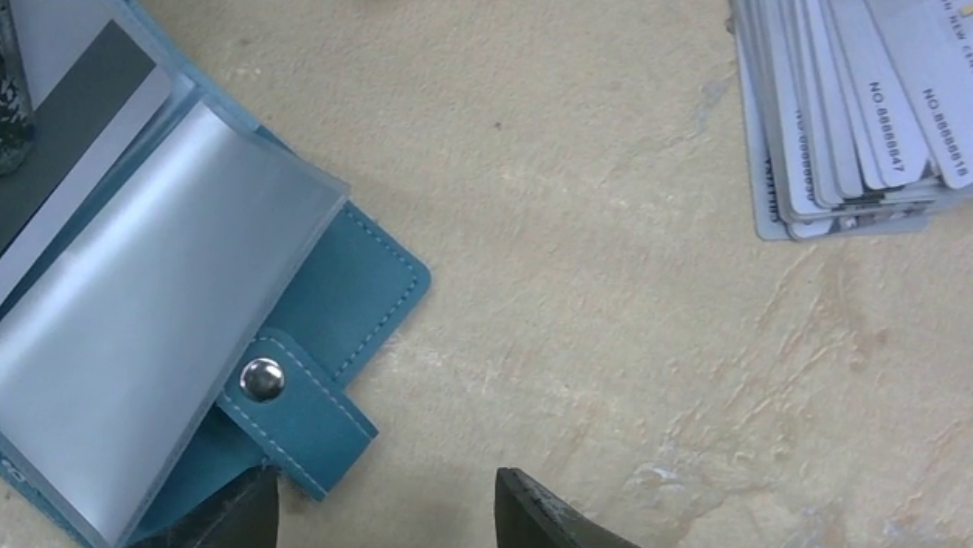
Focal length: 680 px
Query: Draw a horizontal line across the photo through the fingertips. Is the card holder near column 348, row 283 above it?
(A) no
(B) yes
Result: B
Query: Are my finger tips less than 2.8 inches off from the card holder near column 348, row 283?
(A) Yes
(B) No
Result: A
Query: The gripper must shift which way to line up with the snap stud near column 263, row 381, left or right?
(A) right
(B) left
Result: B
